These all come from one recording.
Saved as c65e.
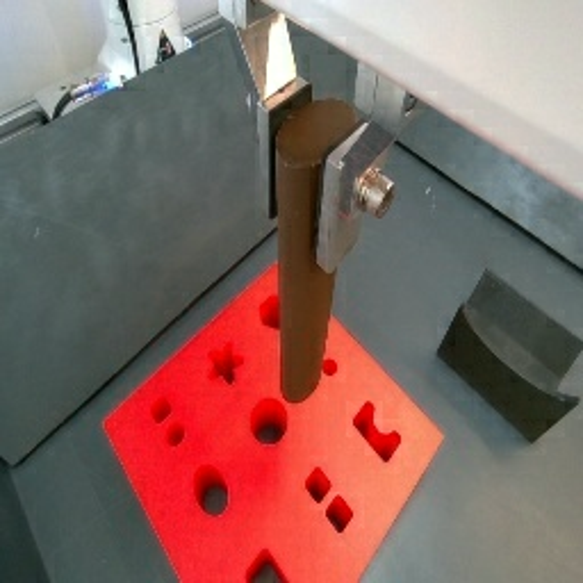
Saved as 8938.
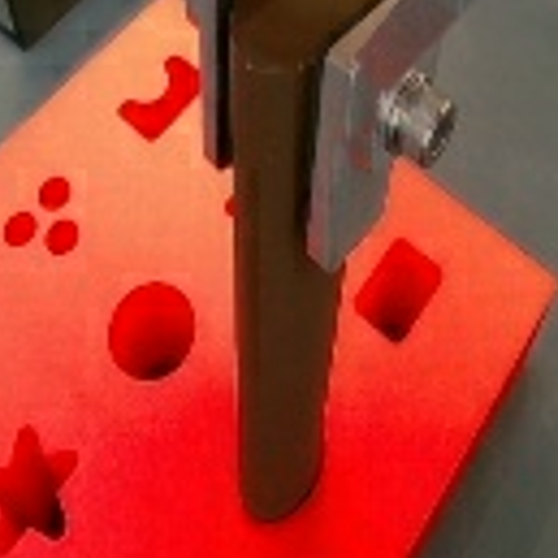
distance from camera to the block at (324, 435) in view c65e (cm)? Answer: around 33.2 cm
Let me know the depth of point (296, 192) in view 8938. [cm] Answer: around 13.4 cm
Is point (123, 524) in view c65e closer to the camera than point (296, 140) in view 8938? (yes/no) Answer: no
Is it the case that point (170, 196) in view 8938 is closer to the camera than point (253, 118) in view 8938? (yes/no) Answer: no
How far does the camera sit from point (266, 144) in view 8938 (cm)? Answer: around 12.6 cm
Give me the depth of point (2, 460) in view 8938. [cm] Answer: around 24.7 cm
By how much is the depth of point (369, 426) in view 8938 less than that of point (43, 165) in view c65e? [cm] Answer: 11.0 cm
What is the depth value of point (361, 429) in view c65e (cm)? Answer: around 37.2 cm
